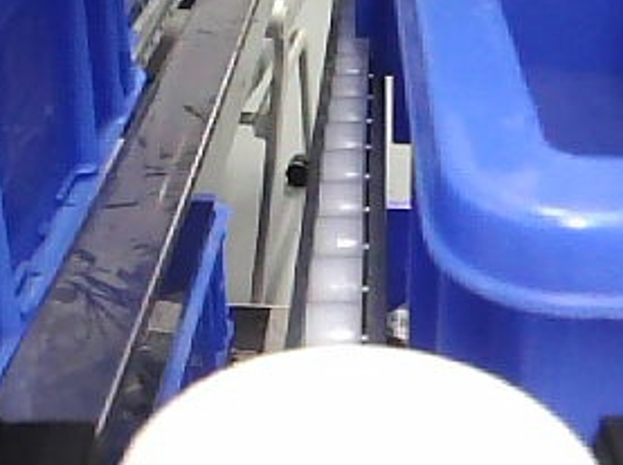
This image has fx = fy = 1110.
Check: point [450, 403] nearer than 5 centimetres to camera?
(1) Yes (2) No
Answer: 2
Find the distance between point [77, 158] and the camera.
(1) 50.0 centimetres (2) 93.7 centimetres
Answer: 1
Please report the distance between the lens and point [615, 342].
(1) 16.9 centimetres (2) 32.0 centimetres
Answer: 1
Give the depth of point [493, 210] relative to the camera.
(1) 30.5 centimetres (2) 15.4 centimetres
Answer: 2
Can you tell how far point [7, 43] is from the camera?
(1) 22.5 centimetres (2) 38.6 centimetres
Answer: 2
